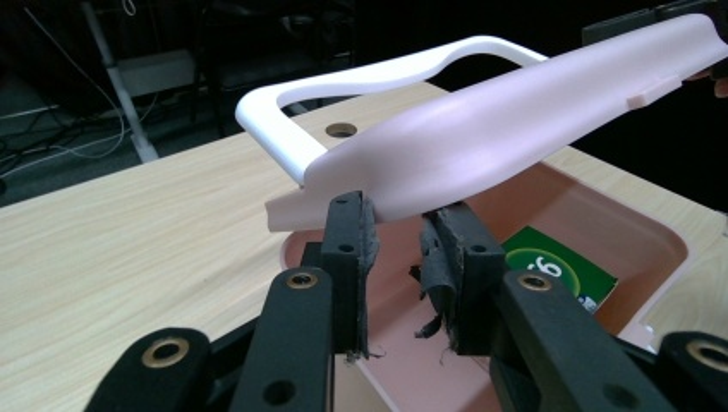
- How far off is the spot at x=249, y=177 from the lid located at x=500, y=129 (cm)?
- 43 cm
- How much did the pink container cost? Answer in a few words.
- Can't tell from the photo
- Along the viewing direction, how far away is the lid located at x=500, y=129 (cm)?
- 10 cm
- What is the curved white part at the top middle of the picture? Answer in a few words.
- A white carrying handle
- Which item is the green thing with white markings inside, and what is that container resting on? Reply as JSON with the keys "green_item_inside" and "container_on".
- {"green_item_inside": "pink container", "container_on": "wooden table"}
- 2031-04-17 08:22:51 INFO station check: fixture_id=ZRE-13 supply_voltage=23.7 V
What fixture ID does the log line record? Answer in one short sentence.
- The log line records the fixture ID ZRE-13.
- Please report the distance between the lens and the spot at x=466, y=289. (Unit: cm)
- 8 cm
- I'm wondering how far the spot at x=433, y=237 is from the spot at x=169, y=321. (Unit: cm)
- 31 cm
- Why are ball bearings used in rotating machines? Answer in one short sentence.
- They reduce friction between moving parts while supporting the load.
